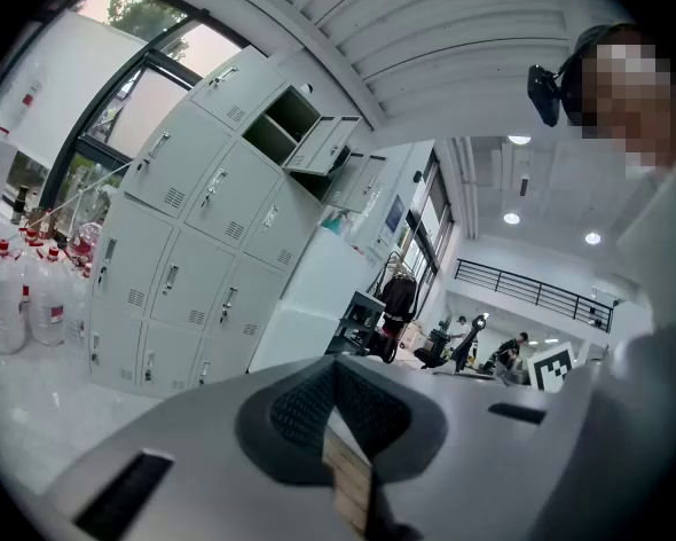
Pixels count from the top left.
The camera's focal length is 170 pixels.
From this vantage point, how far off is the spot at pixel (421, 253)? 3.83 meters.
quick q: the spot at pixel (432, 274) under 2 meters from the cam? No.
How far away from the viewer does the spot at pixel (355, 169) sit? 0.97 meters.
Find the depth of the spot at pixel (240, 284). 0.77 meters.
I need the actual distance from the spot at pixel (364, 149) to the spot at pixel (355, 169), not the on-screen one. 0.96 meters.
Does the spot at pixel (364, 149) sit beyond the 0.8 meters mark from the camera? Yes.
